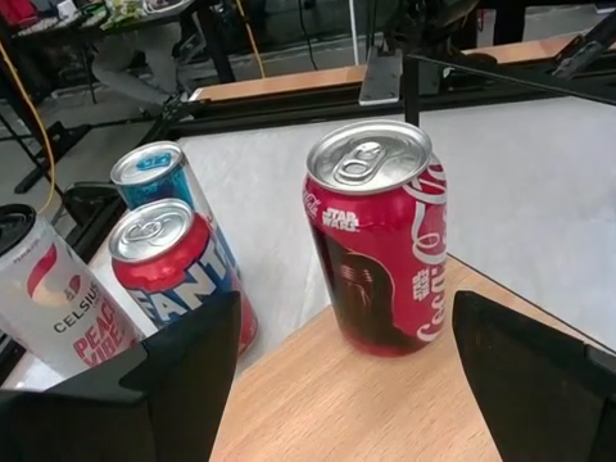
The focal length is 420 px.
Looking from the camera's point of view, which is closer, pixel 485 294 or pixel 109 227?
pixel 485 294

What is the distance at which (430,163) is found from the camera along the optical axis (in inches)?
7.00

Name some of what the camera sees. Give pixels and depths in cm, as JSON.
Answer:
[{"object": "Fanta can", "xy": [170, 268], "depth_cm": 23.8}, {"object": "blue-topped can", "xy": [149, 173], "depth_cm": 28.0}]

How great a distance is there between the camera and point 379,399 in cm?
22.5

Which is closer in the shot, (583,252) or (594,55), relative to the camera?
(583,252)

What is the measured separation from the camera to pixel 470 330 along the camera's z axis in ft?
0.312

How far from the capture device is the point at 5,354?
357mm

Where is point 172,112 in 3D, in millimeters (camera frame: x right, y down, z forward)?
(-212, -185, 650)

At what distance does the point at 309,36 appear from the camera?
10.307 feet

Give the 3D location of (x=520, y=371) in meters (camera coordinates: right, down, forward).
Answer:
(0.040, 0.026, 0.077)

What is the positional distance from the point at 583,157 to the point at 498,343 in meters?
0.405

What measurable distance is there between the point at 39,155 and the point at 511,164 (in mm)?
2935

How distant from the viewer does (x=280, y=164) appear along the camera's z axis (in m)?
0.507

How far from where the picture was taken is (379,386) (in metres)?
0.231

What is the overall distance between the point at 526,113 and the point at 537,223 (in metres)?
0.187

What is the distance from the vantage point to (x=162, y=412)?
62 millimetres

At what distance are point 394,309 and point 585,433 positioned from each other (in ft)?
0.472

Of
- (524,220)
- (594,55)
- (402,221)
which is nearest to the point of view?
(402,221)
